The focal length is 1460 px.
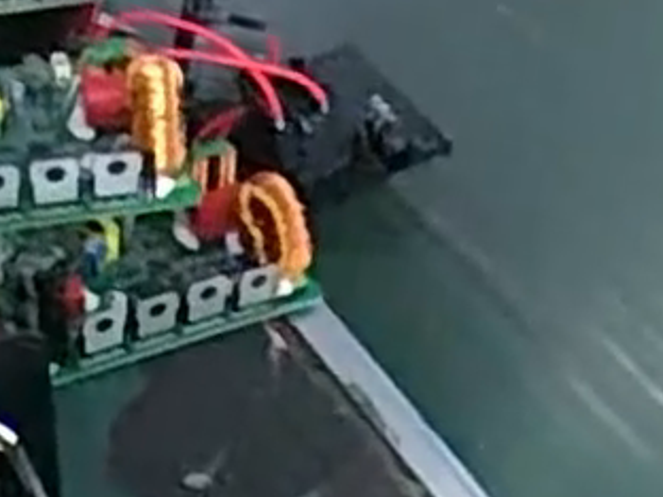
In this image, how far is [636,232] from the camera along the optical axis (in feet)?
4.017

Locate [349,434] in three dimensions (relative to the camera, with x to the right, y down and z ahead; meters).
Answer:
(0.006, 0.063, 0.492)

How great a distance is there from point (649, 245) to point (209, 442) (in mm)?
785

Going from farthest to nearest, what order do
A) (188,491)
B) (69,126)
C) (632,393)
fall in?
(632,393)
(69,126)
(188,491)

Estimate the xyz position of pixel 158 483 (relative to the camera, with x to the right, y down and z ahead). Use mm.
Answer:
(-56, 76, 471)

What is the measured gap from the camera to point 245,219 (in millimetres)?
542

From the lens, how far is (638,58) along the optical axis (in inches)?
51.83

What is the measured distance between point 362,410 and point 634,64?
0.866 meters

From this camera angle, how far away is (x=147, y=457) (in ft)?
1.578

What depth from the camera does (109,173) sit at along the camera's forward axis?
0.477m

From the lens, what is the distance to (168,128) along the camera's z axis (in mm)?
477

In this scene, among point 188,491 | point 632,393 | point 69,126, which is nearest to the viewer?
point 188,491

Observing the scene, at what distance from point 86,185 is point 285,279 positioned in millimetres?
88

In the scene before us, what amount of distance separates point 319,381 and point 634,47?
0.883m

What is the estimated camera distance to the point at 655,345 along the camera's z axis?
4.018 ft

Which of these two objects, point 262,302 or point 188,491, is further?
point 262,302

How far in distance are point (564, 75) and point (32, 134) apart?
79.5 cm

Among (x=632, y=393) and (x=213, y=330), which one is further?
(x=632, y=393)

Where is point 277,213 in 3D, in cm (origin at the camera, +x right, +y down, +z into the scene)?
(-2.0, -1.3, 52.8)

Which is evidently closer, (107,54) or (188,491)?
(188,491)

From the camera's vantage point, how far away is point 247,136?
0.610 metres

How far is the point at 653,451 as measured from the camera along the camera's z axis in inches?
50.13

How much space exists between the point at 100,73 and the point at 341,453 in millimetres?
159
